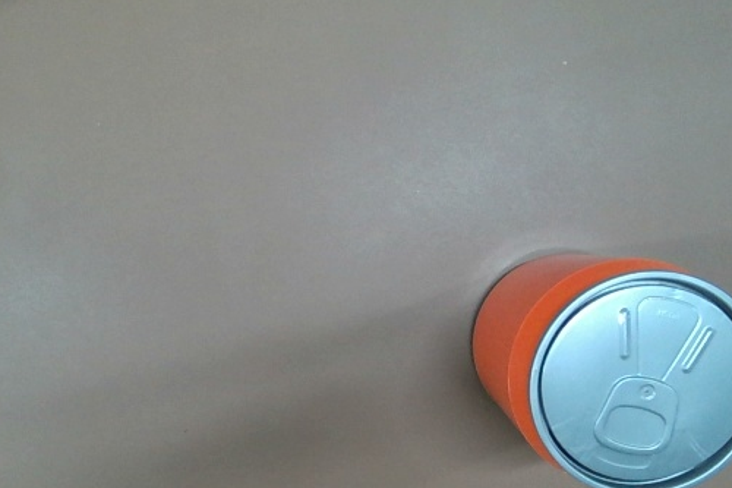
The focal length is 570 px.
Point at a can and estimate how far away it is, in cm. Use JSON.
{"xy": [622, 362], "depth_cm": 40.4}
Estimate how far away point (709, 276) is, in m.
0.586
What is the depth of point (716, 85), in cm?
55.6
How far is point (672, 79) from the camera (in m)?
0.558
